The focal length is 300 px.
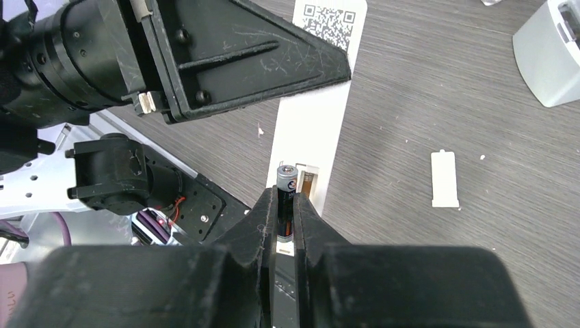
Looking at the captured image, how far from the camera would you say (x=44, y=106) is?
0.565ft

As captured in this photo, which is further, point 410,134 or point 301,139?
point 410,134

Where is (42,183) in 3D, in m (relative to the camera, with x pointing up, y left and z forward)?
(-0.019, 0.263, 0.309)

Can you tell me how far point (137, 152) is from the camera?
36.0 centimetres

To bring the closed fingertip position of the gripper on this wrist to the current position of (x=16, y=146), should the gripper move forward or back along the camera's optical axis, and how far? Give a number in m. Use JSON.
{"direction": "forward", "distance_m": 0.041}

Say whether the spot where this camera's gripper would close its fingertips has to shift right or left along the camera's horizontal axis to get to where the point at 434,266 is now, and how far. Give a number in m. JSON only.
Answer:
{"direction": "right", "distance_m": 0.019}

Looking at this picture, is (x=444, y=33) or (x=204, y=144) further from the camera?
(x=204, y=144)

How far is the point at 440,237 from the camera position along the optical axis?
32.2 cm

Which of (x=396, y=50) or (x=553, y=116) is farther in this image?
(x=396, y=50)

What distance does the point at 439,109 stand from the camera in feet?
1.136

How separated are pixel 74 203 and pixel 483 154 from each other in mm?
449

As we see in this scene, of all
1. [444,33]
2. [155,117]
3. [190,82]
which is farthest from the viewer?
[155,117]

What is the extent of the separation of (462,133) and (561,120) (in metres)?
0.091

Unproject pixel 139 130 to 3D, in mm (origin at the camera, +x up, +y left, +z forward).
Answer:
(60, 268, 517)

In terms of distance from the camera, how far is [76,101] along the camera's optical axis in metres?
0.169

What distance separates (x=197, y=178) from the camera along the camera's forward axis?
1.474 feet

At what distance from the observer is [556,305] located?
0.910 feet

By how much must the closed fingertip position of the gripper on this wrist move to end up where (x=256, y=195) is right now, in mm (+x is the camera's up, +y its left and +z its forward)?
(-25, 45, 261)

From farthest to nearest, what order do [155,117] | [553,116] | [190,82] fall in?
1. [155,117]
2. [553,116]
3. [190,82]

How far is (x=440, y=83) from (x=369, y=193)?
15.7 cm

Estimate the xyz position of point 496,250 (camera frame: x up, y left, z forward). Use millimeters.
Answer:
(-88, -211, 301)

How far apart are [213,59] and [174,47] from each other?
0.060ft

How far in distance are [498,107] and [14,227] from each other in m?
0.813

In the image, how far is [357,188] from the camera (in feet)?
1.192

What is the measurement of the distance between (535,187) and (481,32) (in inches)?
7.37

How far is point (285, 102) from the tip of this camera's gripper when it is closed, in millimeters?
50

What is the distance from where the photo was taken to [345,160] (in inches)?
14.78
